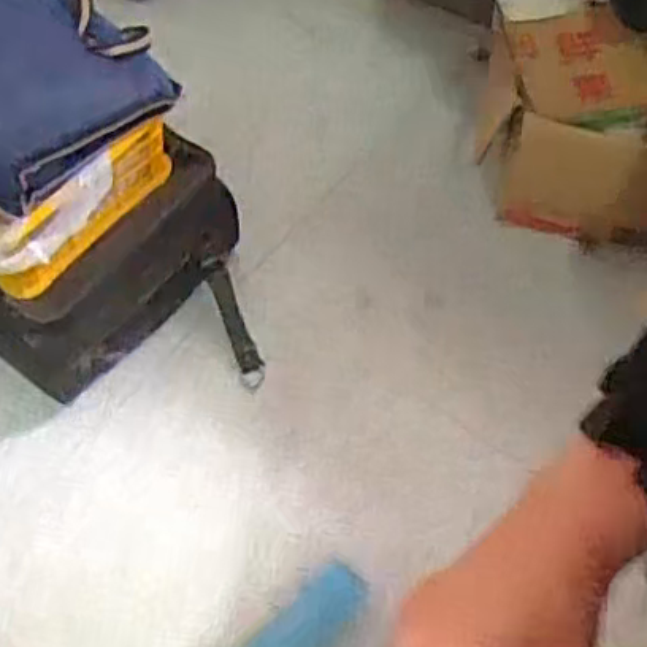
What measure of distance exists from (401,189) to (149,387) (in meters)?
0.49

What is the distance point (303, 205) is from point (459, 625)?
112.0 cm

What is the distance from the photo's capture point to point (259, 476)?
51.73 inches

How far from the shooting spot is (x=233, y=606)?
1.25 m

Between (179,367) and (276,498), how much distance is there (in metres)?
0.23

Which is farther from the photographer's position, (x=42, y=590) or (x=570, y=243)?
(x=570, y=243)

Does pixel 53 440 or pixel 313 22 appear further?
pixel 313 22

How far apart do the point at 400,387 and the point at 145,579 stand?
1.404ft

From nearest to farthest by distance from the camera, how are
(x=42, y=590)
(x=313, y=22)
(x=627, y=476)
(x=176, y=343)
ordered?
(x=627, y=476)
(x=42, y=590)
(x=176, y=343)
(x=313, y=22)

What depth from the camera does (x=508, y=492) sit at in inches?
50.97

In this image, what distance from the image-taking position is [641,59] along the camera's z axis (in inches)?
46.36

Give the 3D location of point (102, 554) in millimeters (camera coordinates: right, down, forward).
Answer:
(-285, 296, 1266)

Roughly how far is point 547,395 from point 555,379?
2.9 cm

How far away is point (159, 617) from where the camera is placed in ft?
4.07

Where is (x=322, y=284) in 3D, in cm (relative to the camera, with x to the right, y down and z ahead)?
(0.0, -6.0, 142.4)

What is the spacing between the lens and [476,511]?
50.38 inches

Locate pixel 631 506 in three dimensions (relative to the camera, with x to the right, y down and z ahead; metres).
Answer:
(0.119, 0.070, 0.363)

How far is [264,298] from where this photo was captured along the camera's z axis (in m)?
1.41

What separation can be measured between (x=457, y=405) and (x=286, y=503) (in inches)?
10.95

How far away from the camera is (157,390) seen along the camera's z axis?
1347 millimetres

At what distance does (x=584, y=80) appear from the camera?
48.62 inches

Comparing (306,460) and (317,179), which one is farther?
(317,179)

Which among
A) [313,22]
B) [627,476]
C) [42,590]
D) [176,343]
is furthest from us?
[313,22]
